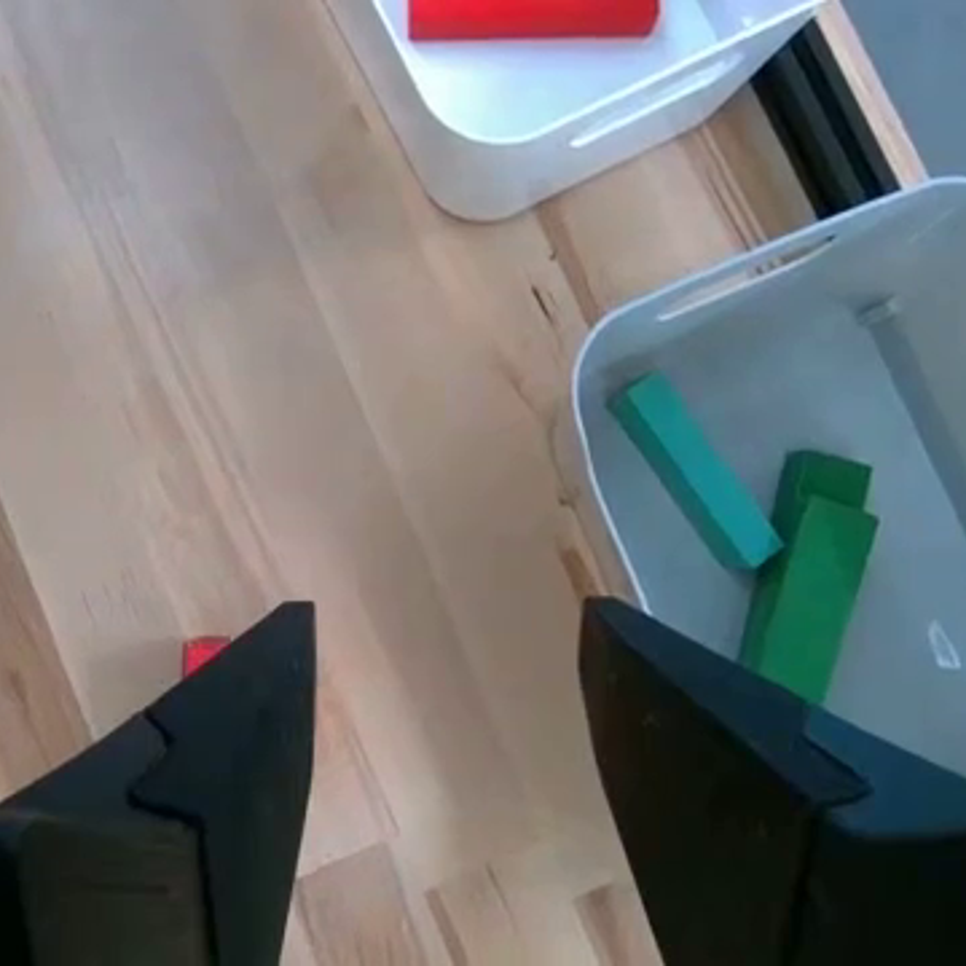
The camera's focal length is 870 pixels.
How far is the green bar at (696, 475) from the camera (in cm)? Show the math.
Actual size ≈ 7.3 cm
Opposite edges: (632, 387), (761, 565)
Size in pixels = √((761 - 632)² + (565 - 387)²) = 220 px
Distance = focal length · actual size / size in pixels = 870 · 7.3 / 220 = 28.9 cm
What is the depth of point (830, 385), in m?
0.316
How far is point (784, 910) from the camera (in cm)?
6.3
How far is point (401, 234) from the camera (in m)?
0.326
